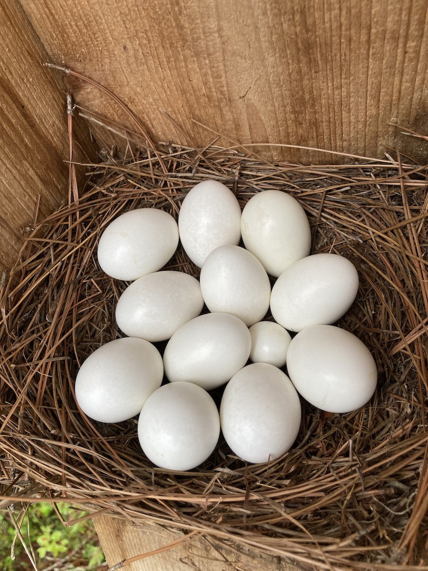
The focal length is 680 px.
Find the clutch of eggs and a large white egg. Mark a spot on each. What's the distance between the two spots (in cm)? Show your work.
Clutch of eggs: at (223, 328), depth ≈ 15.0 cm
Large white egg: at (259, 413), depth ≈ 14.1 cm
Difference across the image ≈ 1.8 cm
Depth difference = 15.0 − 14.1 = 0.9 cm
Distance = √(difference across the image² + depth difference²) = √(1.8² + 0.9²) = 2.0 cm
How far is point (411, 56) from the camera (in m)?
0.143
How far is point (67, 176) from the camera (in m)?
0.177
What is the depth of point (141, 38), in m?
0.153
